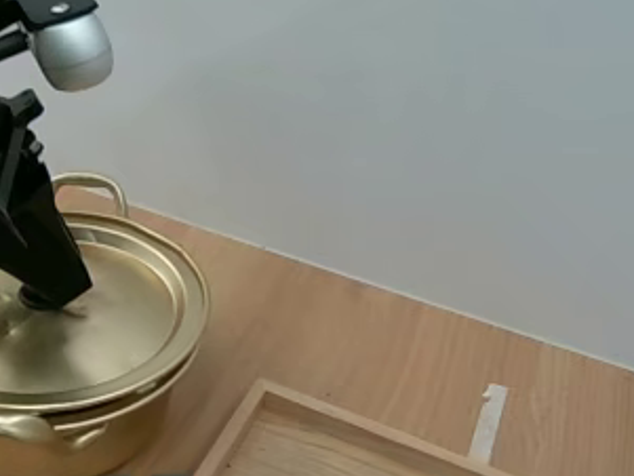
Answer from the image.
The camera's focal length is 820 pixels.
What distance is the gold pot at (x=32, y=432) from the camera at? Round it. around 0.34 m
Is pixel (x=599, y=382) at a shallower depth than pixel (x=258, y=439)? no
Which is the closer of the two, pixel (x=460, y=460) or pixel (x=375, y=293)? pixel (x=460, y=460)
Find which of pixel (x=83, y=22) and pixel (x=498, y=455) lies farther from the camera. pixel (x=498, y=455)
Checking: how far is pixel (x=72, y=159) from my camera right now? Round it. around 0.63 m
